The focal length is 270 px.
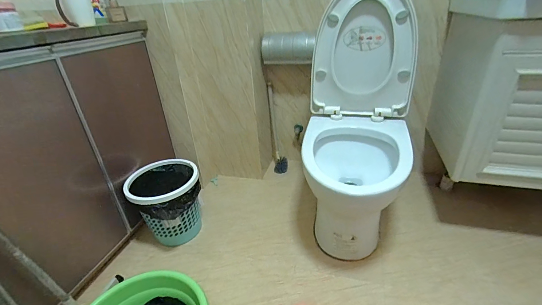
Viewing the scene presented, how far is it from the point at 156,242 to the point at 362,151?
2.997 ft

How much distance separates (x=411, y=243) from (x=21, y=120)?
4.172 ft

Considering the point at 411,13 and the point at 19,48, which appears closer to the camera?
the point at 19,48

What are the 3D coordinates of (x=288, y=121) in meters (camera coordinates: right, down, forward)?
(0.092, -0.166, 1.440)

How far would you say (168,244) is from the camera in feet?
3.491

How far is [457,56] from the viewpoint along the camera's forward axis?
3.071ft

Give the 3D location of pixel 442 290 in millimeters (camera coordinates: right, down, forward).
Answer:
(545, 438, 860)

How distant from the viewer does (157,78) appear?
1131 millimetres

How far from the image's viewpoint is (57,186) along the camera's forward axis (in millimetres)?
792

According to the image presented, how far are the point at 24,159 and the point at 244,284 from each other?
28.77 inches

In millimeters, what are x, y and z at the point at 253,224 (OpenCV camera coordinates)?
(-74, 301, 1129)

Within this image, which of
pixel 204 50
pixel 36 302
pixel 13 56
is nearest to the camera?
pixel 13 56

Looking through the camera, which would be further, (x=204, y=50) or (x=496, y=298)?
(x=204, y=50)

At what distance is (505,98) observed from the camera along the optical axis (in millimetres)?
736

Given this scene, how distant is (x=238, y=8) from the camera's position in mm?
1034

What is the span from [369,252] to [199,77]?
1005 millimetres

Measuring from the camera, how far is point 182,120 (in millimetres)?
1218

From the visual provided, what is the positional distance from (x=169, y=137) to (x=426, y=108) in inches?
46.15

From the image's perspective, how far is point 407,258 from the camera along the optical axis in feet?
3.148

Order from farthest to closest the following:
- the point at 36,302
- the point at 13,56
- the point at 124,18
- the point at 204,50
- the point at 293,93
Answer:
the point at 293,93 → the point at 204,50 → the point at 124,18 → the point at 36,302 → the point at 13,56

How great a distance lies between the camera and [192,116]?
4.007 ft

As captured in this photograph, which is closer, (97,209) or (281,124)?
(97,209)

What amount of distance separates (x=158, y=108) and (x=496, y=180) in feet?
4.232
